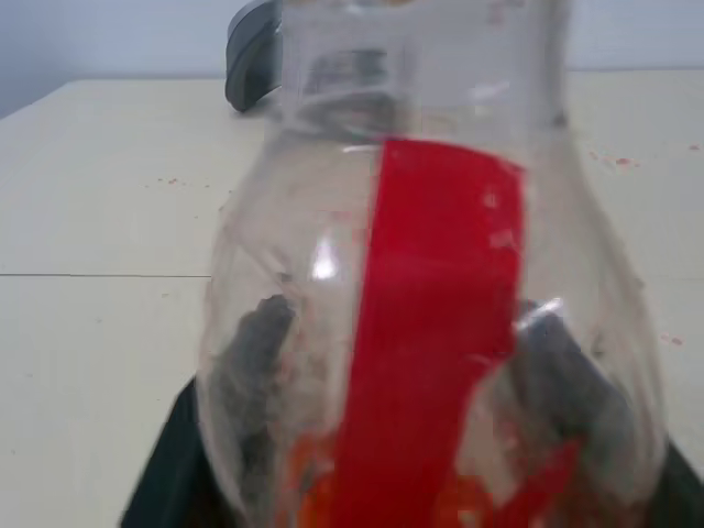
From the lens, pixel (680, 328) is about 18.1 centimeters away.
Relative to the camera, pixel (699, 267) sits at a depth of 21.2 centimeters.
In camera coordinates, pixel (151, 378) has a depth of 17.3 centimeters.
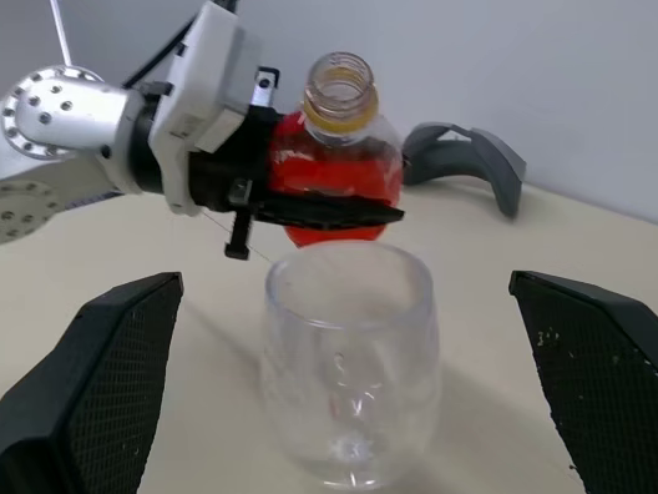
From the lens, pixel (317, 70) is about 20.2 centimeters away.
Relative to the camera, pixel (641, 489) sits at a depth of 6.9 centimeters.
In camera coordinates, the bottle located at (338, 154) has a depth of 22.2 centimeters.
